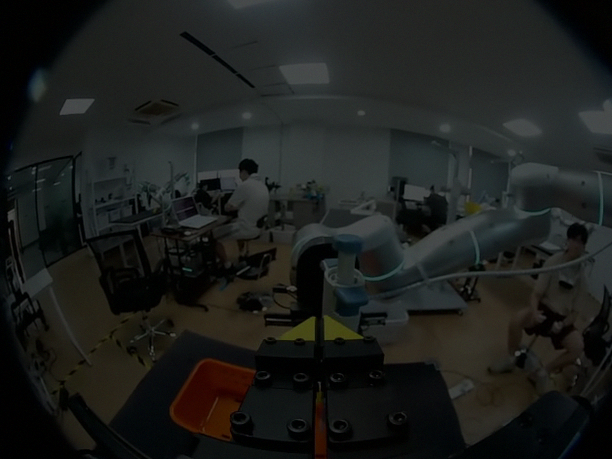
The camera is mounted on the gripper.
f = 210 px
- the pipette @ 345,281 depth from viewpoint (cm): 12
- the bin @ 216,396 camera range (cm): 29
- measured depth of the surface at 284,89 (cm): 283
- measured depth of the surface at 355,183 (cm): 478
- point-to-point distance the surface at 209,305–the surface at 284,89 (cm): 324
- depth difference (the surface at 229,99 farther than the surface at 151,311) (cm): 155
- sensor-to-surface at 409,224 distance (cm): 394
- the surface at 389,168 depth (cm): 460
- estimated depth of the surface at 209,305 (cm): 175
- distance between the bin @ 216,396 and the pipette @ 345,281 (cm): 41
